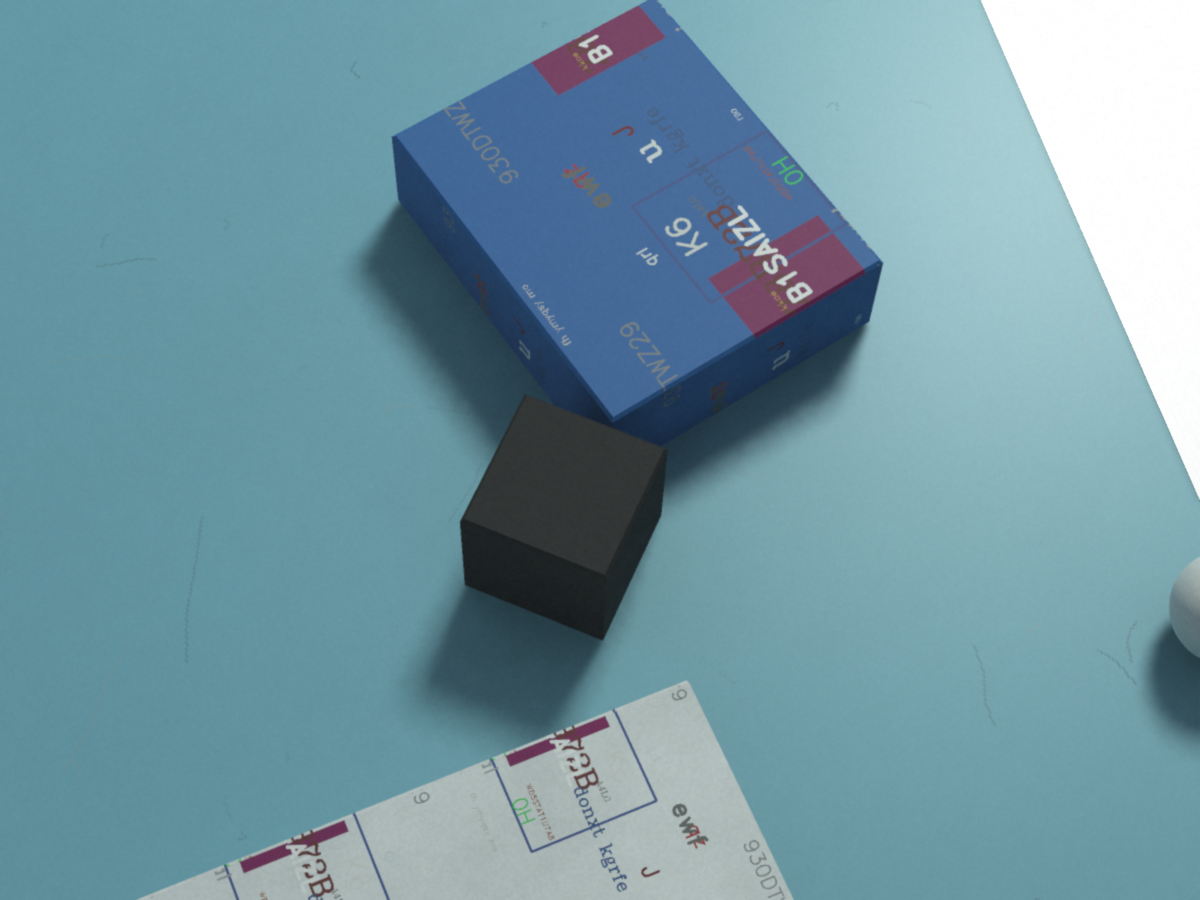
distance from camera to point [569, 865]? -> It's about 48.6 centimeters away.
Using depth, how far is the block at pixel [563, 516] from the box at pixel [635, 228]? -> I get 7.9 centimeters.
the camera and the block at pixel [563, 516] less than 100 centimeters apart? True or false? -> true
Is it more than 30 centimeters from the camera to point [615, 545]? True or false? -> true
I want to know how far the box at pixel [635, 228] is from the camera. -> It's 53.8 centimeters away.
In this picture, how far from the camera is point [673, 324]? -> Point [673, 324] sits about 52.7 centimeters away.
Tell me how far it is between point [312, 35] and point [673, 324]. -> approx 13.9 centimeters
Guess how far point [398, 681] is from the lens. -> Around 51.5 centimeters.
